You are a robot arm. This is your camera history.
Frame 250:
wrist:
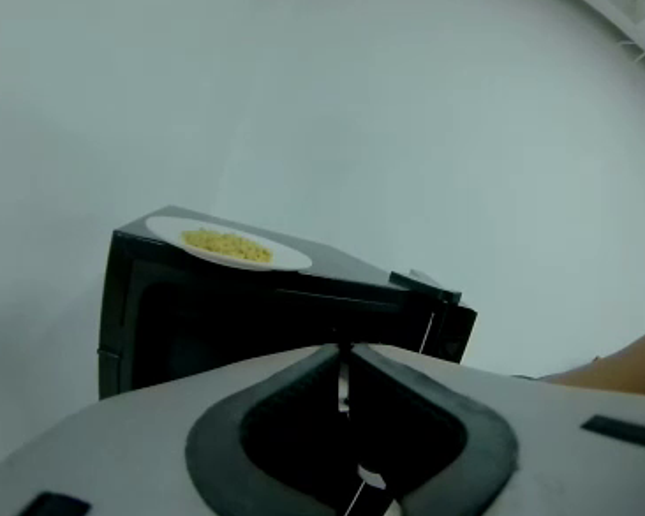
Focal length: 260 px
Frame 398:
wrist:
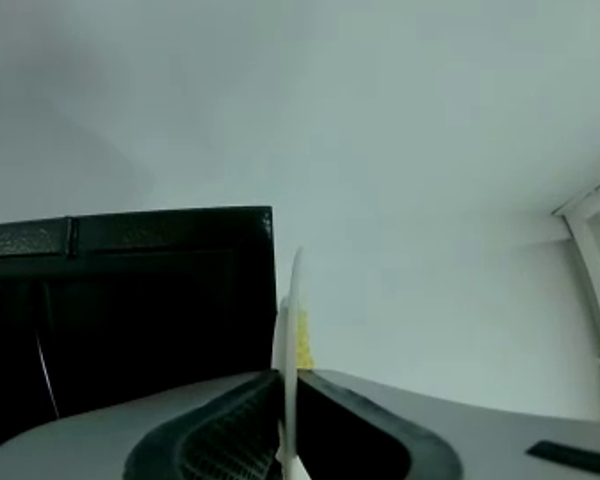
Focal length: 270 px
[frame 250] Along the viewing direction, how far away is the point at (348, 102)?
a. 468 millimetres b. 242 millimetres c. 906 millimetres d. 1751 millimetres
c
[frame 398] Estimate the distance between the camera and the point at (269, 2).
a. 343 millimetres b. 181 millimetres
a
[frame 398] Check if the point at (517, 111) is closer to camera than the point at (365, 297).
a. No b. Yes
b
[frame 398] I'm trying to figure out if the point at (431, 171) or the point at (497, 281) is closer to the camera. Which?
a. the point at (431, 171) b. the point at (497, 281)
a
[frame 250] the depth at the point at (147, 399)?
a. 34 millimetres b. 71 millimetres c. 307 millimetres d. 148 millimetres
b
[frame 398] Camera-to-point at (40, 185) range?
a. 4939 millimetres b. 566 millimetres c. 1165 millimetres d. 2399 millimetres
b
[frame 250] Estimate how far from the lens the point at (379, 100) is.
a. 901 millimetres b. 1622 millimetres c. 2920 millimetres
a
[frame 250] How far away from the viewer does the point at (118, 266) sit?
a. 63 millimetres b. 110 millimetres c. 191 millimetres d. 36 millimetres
c
